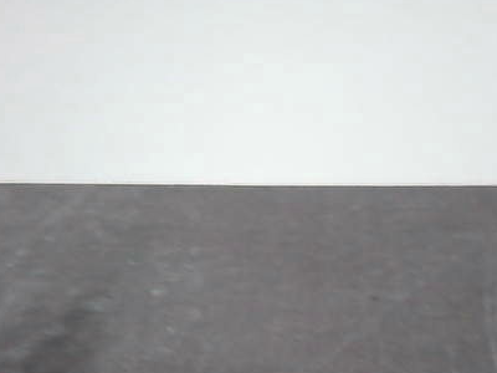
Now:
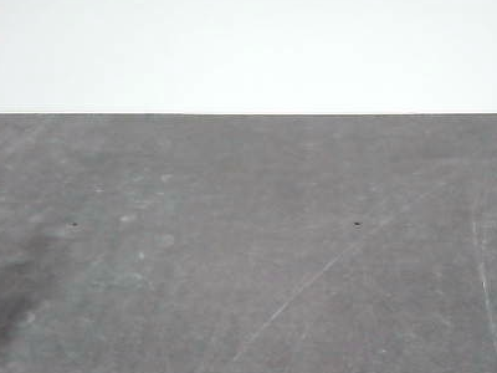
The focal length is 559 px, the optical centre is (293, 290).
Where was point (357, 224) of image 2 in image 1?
[374, 299]
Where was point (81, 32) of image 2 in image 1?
[118, 112]
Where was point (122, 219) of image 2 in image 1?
[153, 292]
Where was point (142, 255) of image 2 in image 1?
[171, 329]
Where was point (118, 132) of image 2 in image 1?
[150, 203]
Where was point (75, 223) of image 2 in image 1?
[109, 296]
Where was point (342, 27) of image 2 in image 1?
[360, 108]
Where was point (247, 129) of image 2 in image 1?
[270, 201]
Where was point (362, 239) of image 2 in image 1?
[378, 315]
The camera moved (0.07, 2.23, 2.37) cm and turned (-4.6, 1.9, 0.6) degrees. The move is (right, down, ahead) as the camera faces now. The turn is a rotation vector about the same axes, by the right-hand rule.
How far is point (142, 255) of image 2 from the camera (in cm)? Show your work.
In image 1: (171, 329)
Lens distortion: small
Without the rotation = (171, 329) rotated by (4.6, -1.9, -0.6) degrees = (152, 286)
Disparity in y = 286 - 255 = 31 px
Pixels from centre = 286 - 290 = -4 px
Depth = (focal length * move down - pixels from centre * move ahead) / disparity = (559 * 2.23 - (-4) * 2.37) / 31 = (1246.57 - (-9.48)) / 31 = 1256.05 / 31 = 40.5 cm
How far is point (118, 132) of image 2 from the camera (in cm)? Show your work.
In image 1: (150, 203)
Lens distortion: small
Without the rotation = (150, 203) rotated by (4.6, -1.9, -0.6) degrees = (126, 157)
Disparity in y = 157 - 132 = 25 px
Pixels from centre = 157 - 290 = -133 px
Depth = (focal length * move down - pixels from centre * move ahead) / disparity = (559 * 2.23 - (-133) * 2.37) / 25 = (1246.57 - (-315.21)) / 25 = 1561.78 / 25 = 62.5 cm
